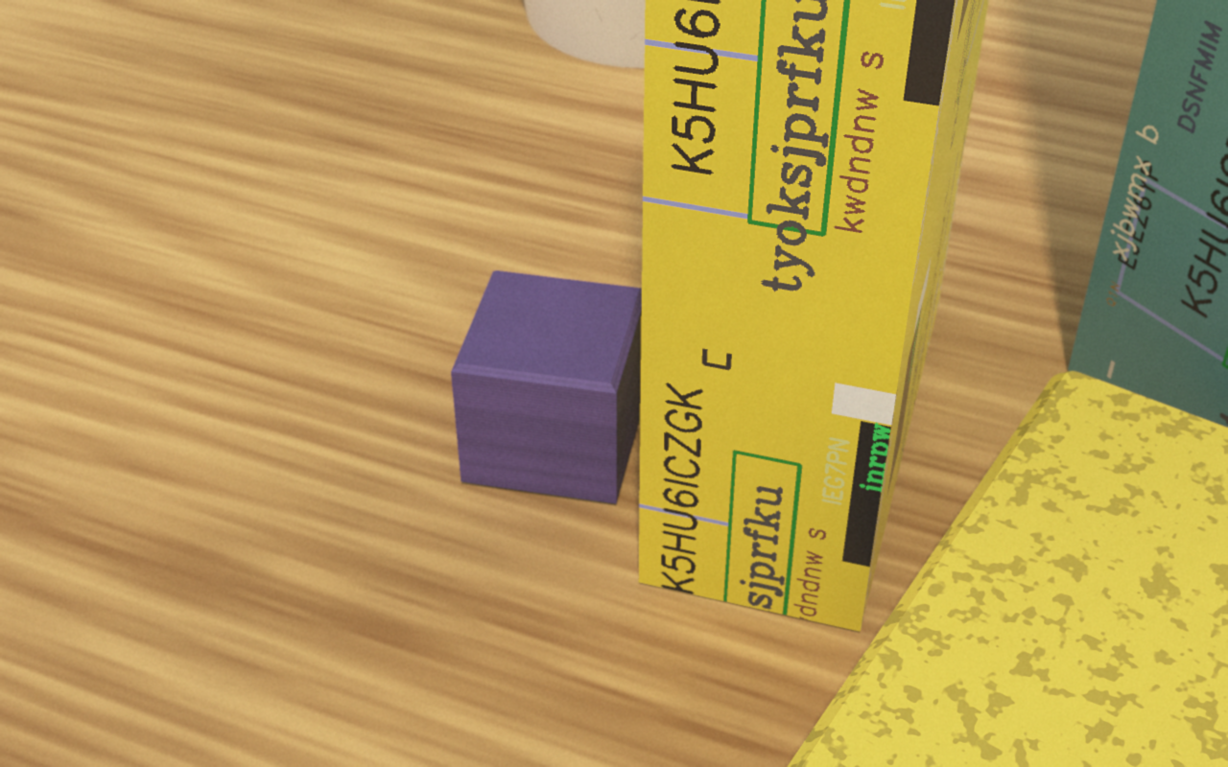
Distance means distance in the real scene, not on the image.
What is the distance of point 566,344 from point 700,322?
0.05 meters

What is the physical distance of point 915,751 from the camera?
0.648 feet

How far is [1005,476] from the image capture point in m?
0.23

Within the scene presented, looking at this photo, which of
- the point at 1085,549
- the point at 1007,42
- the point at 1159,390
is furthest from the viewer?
the point at 1007,42

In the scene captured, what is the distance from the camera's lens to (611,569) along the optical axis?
268mm

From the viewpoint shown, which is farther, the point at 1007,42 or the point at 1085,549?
the point at 1007,42

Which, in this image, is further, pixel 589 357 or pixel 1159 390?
pixel 1159 390

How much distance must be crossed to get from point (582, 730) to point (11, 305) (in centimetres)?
15.2

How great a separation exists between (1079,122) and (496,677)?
20.0 cm

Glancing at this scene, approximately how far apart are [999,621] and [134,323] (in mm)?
181

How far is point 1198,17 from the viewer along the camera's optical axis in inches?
9.78

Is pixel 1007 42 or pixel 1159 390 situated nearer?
pixel 1159 390

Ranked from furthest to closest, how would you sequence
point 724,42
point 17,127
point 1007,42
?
1. point 1007,42
2. point 17,127
3. point 724,42

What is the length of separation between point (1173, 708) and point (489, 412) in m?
0.12

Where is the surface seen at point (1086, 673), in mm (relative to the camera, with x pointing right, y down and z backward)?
(60, 37, -206)

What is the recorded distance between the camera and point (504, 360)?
26.6 cm

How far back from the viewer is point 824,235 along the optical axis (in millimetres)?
210

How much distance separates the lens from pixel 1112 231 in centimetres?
28.1

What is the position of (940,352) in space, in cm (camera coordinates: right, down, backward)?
(6.2, -0.6, -30.9)

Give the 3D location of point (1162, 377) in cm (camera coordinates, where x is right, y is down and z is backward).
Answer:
(9.6, -0.1, -28.5)

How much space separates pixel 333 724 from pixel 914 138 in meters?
0.12

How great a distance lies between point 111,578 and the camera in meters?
0.27

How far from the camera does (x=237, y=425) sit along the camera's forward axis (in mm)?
295
